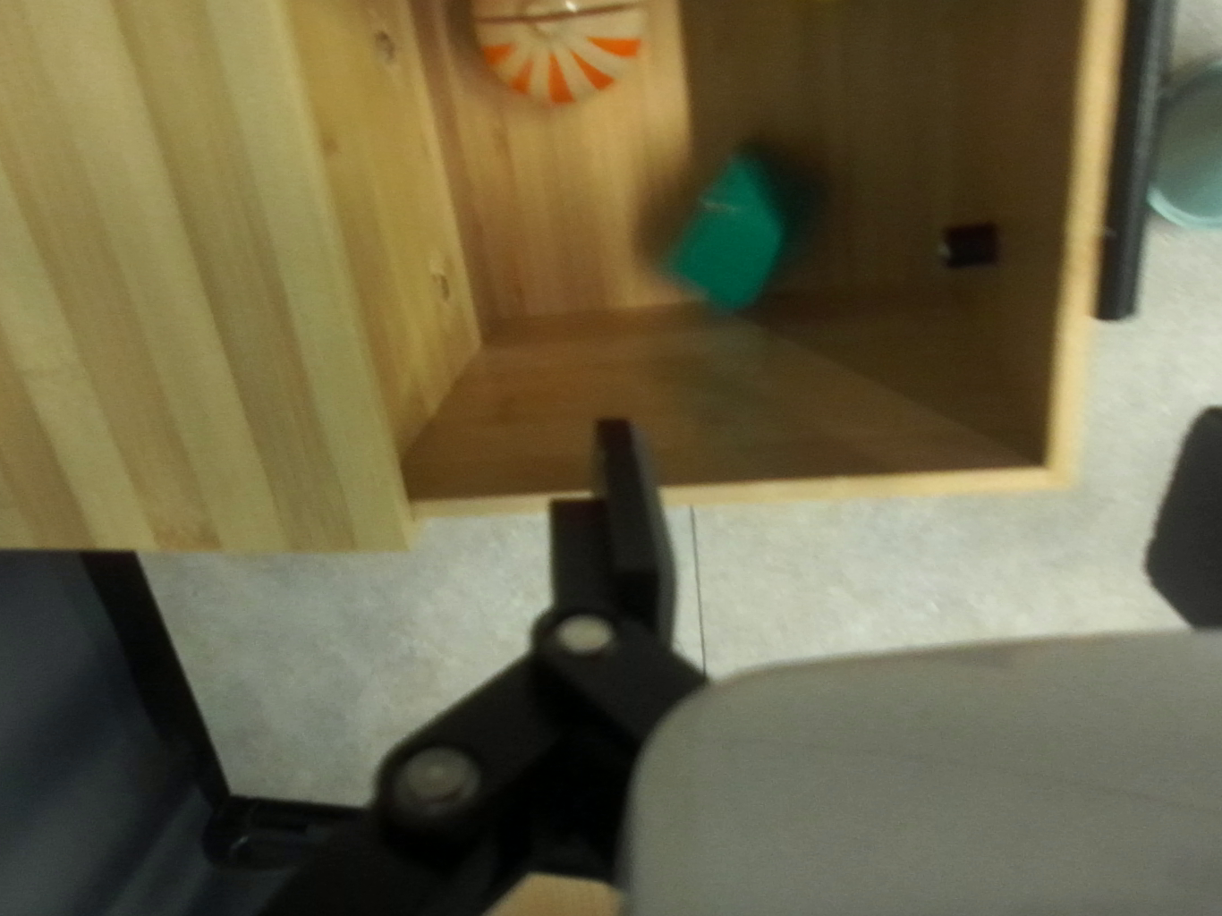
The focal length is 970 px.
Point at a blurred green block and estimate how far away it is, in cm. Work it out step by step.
Pixel: (734, 237)
Opposite edges: (702, 292), (776, 172)
Size in the image = sqrt((776 - 702)^2 + (292 - 172)^2) = 141 px
Real size: about 4.7 cm
Depth = focal length * real size / size in the image = 970 * 4.7 / 141 = 32.3 cm
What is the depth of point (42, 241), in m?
0.240
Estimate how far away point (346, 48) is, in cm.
25.4
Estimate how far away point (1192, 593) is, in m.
0.146
